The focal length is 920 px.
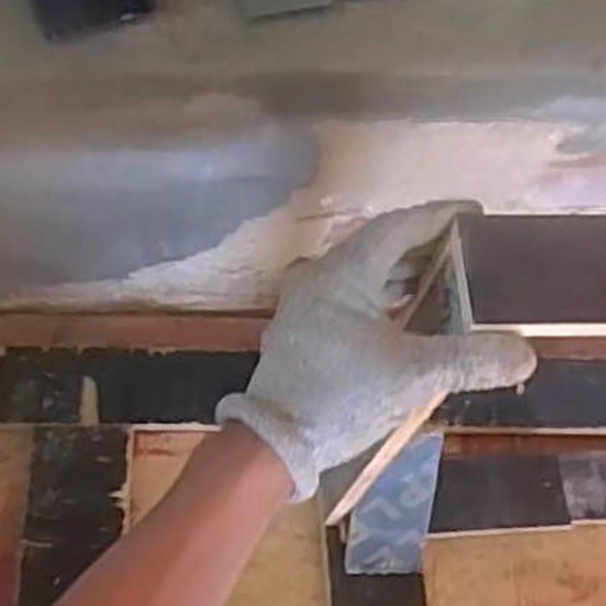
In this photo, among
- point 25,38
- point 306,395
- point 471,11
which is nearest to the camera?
point 306,395

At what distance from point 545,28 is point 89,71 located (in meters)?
0.310

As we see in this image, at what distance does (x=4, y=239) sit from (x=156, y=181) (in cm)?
15.0

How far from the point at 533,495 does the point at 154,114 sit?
454 mm

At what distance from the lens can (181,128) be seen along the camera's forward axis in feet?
2.015

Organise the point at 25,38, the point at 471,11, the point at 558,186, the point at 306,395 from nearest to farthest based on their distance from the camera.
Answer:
the point at 306,395
the point at 25,38
the point at 471,11
the point at 558,186

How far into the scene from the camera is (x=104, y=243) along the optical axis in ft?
2.386

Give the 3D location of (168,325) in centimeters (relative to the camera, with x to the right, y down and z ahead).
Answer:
(-12.5, 2.1, 84.5)

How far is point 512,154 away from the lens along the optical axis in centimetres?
68.9

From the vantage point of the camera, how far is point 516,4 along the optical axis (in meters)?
0.625

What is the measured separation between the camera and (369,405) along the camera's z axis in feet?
1.374

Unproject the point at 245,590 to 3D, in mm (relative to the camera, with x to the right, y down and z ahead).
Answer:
(-47, 231, 743)

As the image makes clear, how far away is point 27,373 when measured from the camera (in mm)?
792

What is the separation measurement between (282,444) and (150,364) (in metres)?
0.431

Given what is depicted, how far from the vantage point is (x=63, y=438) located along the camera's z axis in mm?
772

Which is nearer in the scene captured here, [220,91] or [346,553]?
[220,91]

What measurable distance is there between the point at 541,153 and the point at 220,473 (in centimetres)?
40.1

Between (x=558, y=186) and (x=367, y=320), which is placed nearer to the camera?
(x=367, y=320)

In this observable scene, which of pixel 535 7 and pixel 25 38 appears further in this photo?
pixel 535 7

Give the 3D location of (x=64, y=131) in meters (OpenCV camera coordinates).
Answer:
(-0.159, -0.115, 0.600)

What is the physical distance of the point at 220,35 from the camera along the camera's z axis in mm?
569

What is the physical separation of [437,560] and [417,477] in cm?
11.1

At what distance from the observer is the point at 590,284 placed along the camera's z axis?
1.504 feet
